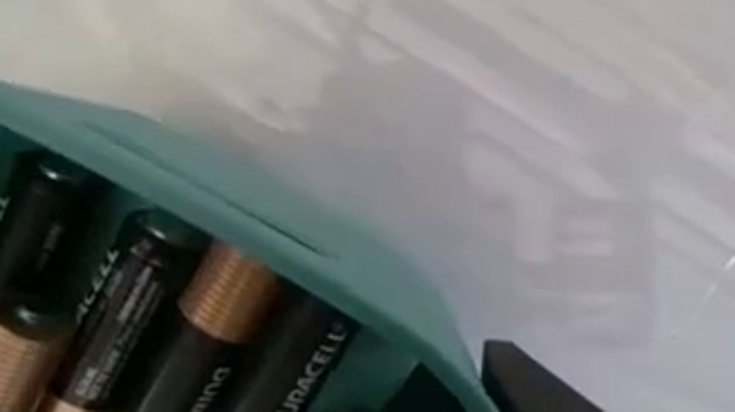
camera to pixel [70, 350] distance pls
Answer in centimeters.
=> Approx. 12.4 cm
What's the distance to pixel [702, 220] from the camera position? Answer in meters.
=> Approx. 0.143 m
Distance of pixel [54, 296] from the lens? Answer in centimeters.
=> Approx. 12.3 cm
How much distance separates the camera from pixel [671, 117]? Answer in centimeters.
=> Approx. 14.2 cm
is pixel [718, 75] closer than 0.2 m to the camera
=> Yes
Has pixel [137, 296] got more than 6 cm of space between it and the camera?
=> Yes
